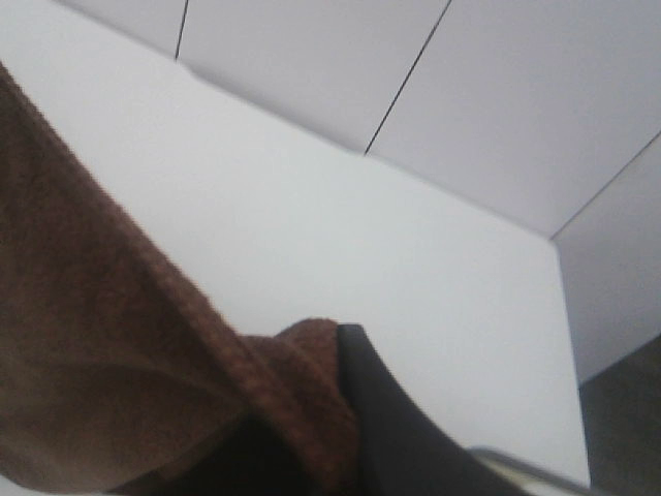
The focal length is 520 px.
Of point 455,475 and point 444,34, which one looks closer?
point 455,475

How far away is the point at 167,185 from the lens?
1.837ft

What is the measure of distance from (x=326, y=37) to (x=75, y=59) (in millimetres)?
306

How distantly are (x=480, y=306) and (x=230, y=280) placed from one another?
0.29 m

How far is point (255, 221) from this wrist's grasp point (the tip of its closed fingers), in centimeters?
45.8

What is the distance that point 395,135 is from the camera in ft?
2.25

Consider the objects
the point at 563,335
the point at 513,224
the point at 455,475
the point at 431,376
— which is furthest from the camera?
the point at 513,224

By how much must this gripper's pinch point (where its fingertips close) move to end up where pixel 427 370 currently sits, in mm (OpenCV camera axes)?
(97, 110, 404)

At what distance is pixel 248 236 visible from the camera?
552mm

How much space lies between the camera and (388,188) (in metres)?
0.69

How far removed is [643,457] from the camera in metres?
1.42

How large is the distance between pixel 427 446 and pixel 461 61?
23.03 inches

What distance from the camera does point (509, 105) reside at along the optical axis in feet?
2.02

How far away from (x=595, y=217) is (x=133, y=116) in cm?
59.1

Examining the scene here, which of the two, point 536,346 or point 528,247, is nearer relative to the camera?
point 536,346

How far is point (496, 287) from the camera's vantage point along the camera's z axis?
2.099 feet

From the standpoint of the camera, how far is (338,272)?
1.849 ft

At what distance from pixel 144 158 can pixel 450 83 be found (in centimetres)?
36.4

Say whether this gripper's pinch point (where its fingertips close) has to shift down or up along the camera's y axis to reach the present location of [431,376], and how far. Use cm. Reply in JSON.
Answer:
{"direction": "down", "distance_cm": 11.6}

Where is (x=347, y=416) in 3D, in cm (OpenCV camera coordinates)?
(0.3, 2.9, 8.0)

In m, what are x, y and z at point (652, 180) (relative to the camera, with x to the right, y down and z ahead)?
(0.382, -0.059, 0.620)

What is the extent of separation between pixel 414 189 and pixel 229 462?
0.66 m

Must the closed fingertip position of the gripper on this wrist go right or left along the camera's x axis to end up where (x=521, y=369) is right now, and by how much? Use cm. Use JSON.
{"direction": "right", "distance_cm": 20.8}

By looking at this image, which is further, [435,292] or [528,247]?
[528,247]

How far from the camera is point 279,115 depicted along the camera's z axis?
712 millimetres

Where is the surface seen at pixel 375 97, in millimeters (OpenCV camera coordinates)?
(56, -168, 655)

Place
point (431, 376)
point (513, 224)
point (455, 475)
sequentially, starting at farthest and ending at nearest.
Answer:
1. point (513, 224)
2. point (431, 376)
3. point (455, 475)
